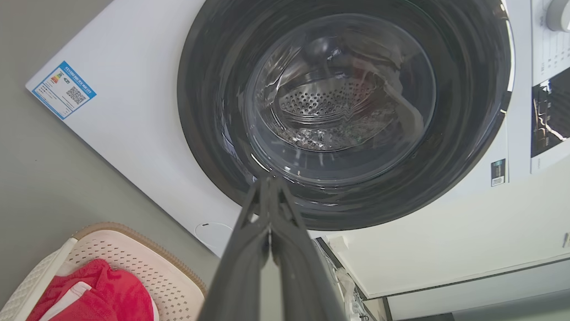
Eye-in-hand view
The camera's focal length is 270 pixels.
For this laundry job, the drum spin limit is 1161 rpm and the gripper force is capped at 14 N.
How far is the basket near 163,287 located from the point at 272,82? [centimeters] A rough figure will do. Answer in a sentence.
The distance is about 38 centimetres.
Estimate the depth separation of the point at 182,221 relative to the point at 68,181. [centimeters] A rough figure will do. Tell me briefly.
Estimated 17 centimetres.
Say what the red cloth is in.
The red cloth is in a pale plastic basket with holes in its sides.
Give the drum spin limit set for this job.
1161 rpm
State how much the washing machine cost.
Can't tell from the photo.
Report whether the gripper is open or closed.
It looks closed.
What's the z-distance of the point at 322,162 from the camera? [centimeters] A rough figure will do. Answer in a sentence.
It's 52 centimetres away.
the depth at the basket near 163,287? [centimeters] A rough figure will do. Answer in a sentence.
That's 44 centimetres.
